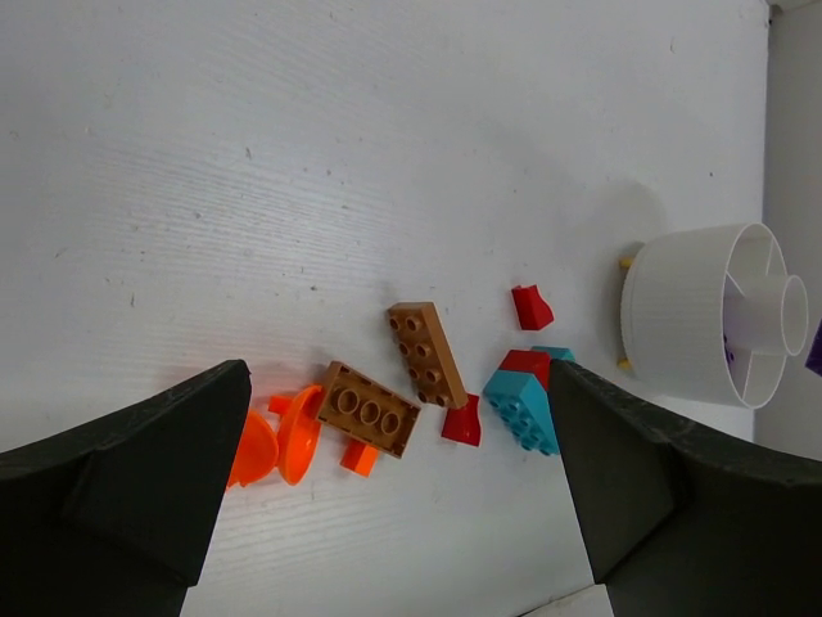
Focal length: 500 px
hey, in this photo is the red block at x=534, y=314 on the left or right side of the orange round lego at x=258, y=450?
right
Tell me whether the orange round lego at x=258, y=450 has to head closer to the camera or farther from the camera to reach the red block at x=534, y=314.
farther
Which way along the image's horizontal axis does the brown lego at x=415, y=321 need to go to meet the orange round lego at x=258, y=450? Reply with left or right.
left
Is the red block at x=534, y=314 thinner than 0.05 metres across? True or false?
True
